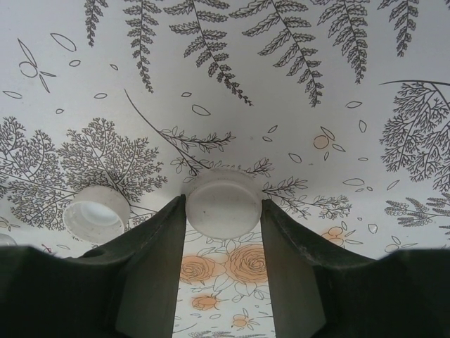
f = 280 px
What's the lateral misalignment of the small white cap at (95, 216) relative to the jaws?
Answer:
For the small white cap at (95, 216): 7 centimeters left.
